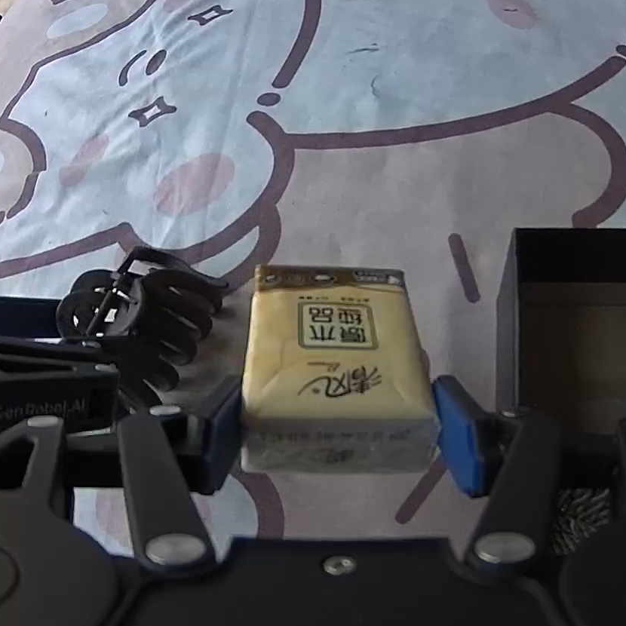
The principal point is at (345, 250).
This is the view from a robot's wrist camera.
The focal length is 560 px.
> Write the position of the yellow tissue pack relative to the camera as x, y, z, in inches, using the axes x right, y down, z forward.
[-0.1, 1.2, 5.1]
